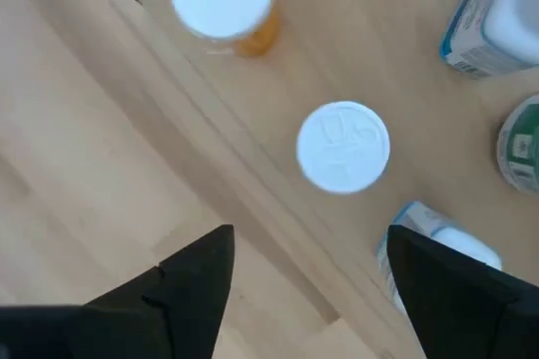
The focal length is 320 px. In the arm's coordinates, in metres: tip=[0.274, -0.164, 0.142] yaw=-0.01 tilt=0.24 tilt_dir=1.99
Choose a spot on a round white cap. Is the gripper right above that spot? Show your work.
Round white cap: pixel (343, 145)
Spot straight below the gripper: (316, 187)
Error right in the picture: about 0.012 m
Error up in the picture: about 0.030 m
Picture right, in the arm's axes = (cos(yaw), sin(yaw)) = (cos(-0.01), sin(-0.01)) = (1.000, -0.010)
Picture up, in the arm's axes = (-sin(yaw), cos(yaw)) = (0.010, 1.000)
Move = error right * picture right + error up * picture up = 0.012 * (1.000, -0.010) + 0.030 * (0.010, 1.000) = (0.012, 0.030) m
Goal = tip + move = (0.274, -0.164) + (0.012, 0.030) = (0.286, -0.134) m
Length of the move = sqrt(0.012^2 + 0.030^2) = 0.032 m
Lined up (within 0.02 m)? 0.032 >= 0.02, so no
